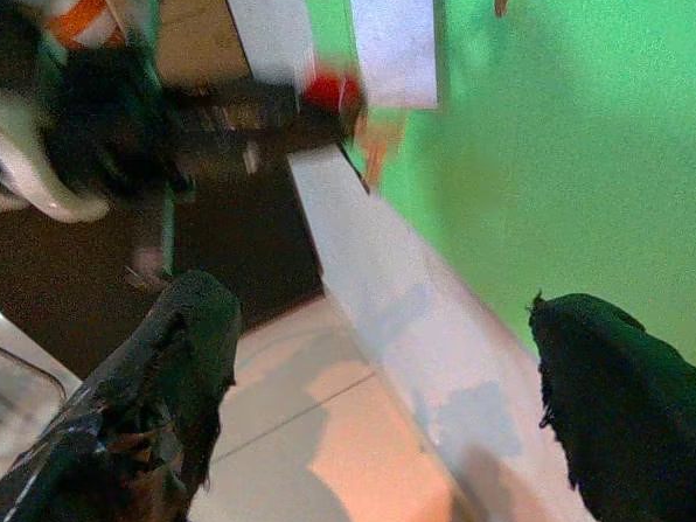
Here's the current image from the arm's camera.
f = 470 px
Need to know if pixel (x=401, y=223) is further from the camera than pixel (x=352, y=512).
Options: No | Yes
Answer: No
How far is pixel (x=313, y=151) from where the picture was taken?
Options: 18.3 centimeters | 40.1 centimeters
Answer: 18.3 centimeters
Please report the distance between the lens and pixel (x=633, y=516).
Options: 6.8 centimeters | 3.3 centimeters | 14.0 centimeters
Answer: 6.8 centimeters
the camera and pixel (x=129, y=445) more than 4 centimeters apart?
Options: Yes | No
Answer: Yes
